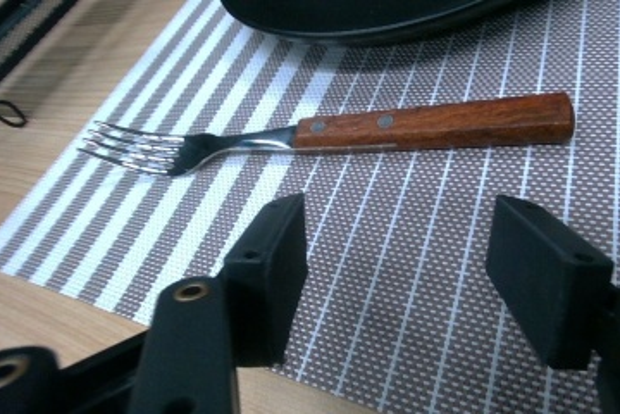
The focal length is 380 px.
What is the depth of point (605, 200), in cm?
10.9
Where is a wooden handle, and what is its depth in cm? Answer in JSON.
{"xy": [527, 119], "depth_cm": 11.9}
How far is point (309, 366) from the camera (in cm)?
10.9
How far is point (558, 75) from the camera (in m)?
0.137
